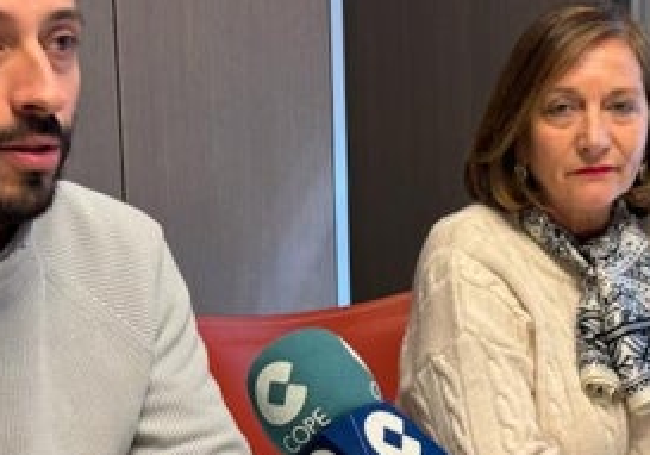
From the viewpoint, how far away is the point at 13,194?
49.3 inches

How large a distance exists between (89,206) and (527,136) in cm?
64

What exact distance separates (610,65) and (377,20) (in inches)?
105

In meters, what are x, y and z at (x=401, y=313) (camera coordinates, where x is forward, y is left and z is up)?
(2.05, -0.12, -0.13)

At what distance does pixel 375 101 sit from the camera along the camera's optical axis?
14.7 ft

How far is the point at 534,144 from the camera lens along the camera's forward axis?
183 cm

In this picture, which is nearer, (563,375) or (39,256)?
(39,256)

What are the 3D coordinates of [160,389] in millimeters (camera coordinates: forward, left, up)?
(1453, 181, -179)

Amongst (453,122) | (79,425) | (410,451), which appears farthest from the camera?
(453,122)

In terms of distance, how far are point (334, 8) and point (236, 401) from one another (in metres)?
1.35

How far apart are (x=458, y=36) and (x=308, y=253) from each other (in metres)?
1.57

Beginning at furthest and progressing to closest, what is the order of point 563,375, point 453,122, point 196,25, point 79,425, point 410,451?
point 453,122, point 196,25, point 563,375, point 79,425, point 410,451

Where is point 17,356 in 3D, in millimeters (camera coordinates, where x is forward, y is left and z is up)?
(1340, 315, -132)

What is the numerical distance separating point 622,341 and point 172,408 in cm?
59

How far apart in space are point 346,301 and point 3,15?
1.86 m

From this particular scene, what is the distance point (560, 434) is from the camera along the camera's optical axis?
5.52ft

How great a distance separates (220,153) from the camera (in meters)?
2.73

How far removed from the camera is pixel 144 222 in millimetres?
1534

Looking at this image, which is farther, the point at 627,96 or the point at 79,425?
the point at 627,96

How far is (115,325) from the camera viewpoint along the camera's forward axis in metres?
1.43

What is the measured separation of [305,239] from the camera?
2.87m

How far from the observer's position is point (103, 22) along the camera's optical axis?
254 centimetres

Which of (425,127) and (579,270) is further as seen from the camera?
(425,127)
